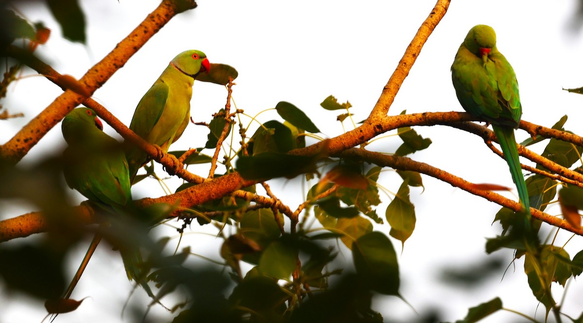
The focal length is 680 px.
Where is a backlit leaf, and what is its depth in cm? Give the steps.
Location: (401, 214)
Opposite edges: (401, 241), (403, 181)
Apparent span = √((403 − 401)² + (241 − 181)²) = 60 px
Actual span ≈ 9.9 cm
Distance = focal length × actual span / apparent span = 680 × 9.9 / 60 = 112.2 cm
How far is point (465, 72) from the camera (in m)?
1.63
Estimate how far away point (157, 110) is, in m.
1.70
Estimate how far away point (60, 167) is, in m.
0.52
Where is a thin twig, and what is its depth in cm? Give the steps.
Location: (224, 129)
Opposite edges: (210, 178), (231, 78)
Apparent span = √((231 − 210)² + (178 − 78)²) = 102 px
Actual span ≈ 17.4 cm
Distance = focal length × actual span / apparent span = 680 × 17.4 / 102 = 116.0 cm
